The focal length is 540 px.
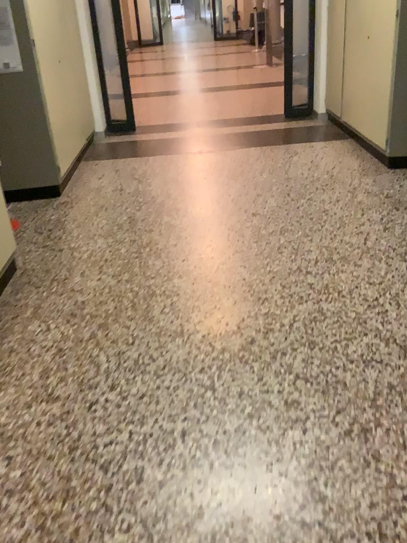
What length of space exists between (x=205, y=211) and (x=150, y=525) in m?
2.59

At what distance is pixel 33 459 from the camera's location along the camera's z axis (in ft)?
5.99

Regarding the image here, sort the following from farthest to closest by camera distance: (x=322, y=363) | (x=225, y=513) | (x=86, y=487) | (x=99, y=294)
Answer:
(x=99, y=294)
(x=322, y=363)
(x=86, y=487)
(x=225, y=513)

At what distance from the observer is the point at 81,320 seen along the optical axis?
264cm

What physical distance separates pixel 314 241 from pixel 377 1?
2130 millimetres

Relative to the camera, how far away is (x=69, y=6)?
4.93 m

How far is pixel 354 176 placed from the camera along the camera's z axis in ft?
14.3

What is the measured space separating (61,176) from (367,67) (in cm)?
271

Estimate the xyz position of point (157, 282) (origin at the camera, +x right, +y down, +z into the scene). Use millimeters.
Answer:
(-251, 60, 2948)

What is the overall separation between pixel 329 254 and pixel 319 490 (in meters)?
1.68

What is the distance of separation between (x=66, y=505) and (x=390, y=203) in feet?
9.72

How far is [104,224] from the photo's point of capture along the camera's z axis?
3792 millimetres

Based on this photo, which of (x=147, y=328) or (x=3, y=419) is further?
(x=147, y=328)

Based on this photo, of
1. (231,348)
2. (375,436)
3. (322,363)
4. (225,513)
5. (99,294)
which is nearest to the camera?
(225,513)

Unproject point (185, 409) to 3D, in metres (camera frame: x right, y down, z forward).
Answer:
(-0.07, 0.51, 2.02)

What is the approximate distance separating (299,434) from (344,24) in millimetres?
4286

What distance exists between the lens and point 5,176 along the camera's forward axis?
4149mm

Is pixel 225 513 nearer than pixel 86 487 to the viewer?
Yes

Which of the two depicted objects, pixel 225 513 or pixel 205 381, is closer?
pixel 225 513

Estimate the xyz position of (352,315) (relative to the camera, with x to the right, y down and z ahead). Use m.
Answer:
(0.69, 0.20, 2.50)

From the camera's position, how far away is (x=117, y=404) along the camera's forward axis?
81.3 inches

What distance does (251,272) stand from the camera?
2972 mm

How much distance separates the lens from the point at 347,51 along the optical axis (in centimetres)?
494
